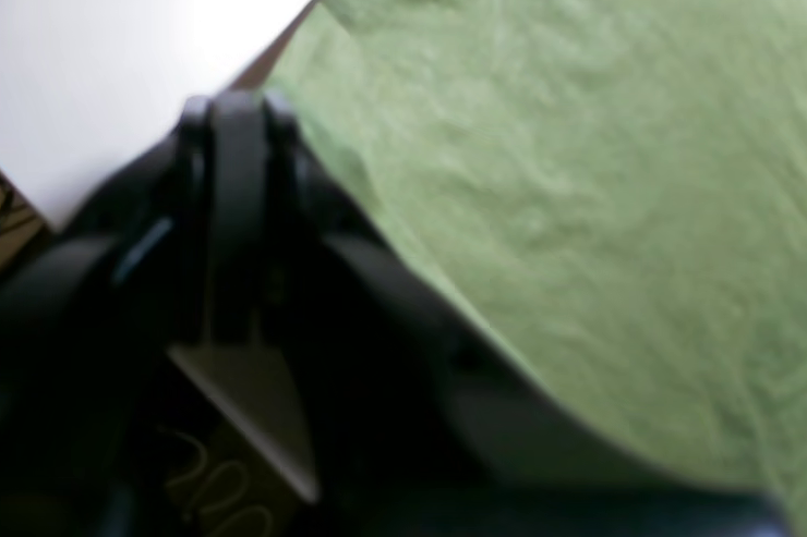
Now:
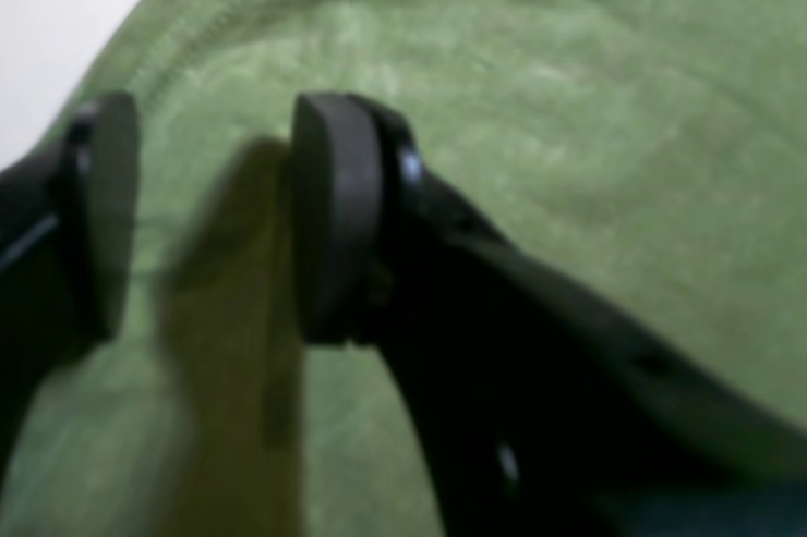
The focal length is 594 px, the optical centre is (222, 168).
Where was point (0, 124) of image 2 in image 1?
[187, 43]
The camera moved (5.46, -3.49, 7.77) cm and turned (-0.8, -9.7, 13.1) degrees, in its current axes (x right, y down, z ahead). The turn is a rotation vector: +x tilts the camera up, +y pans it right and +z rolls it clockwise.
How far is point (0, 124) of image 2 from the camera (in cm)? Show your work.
Same point in image 1: (187, 43)
Lens distortion: small
Without the rotation = (187, 43) rotated by (0.8, 9.7, -13.1) degrees = (258, 34)
Disparity in x = 258 - 0 = 258 px
Pixels from centre = 258 - 222 = 36 px
Depth = (focal length * move right - pixels from centre * move ahead) / disparity = (594 * 5.46 - 36 * 7.77) / 258 = (3243.24 - 279.72) / 258 = 2963.52 / 258 = 11.5 cm
